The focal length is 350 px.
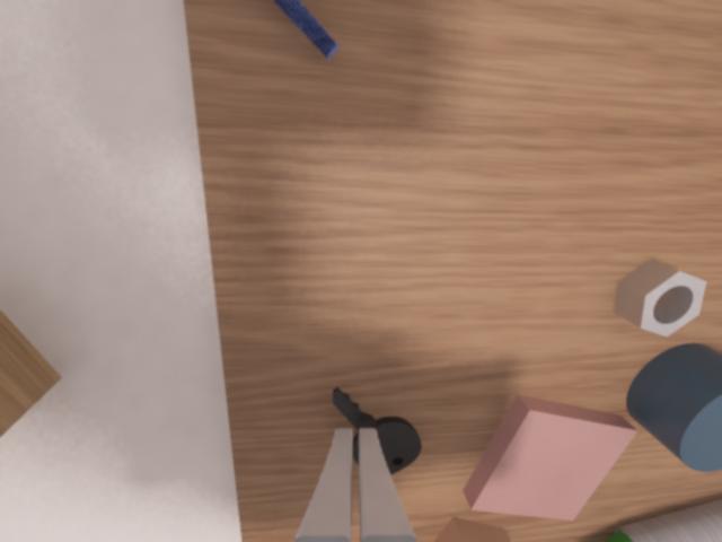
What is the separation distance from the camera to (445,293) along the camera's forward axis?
10.3 cm

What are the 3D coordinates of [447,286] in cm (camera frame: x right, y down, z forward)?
(2.5, 0.4, 10.2)

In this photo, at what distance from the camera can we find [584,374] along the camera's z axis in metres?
0.123

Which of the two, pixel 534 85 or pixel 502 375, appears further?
pixel 502 375

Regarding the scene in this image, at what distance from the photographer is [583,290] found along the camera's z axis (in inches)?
4.32

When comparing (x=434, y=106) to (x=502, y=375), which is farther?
(x=502, y=375)

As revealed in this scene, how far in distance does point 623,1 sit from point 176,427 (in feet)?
0.547

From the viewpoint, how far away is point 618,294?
0.111m

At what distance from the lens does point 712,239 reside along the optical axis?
0.359ft

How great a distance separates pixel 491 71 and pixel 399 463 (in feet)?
0.403

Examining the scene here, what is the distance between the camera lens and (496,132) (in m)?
0.089

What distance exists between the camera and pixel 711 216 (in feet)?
0.349

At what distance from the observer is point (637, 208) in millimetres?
102

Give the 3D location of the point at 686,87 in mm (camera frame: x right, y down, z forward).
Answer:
(85, -48, 91)

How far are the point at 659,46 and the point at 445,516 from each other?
16.8 cm

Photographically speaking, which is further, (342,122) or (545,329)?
(545,329)

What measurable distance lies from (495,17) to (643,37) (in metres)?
0.039

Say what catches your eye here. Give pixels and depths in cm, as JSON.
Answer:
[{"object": "bolt", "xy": [308, 26], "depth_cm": 7.1}, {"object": "key", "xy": [388, 429], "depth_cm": 11.5}, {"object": "nut", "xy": [669, 306], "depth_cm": 11.0}, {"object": "cylinder", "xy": [683, 403], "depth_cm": 11.1}, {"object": "tile", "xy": [546, 459], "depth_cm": 12.4}]
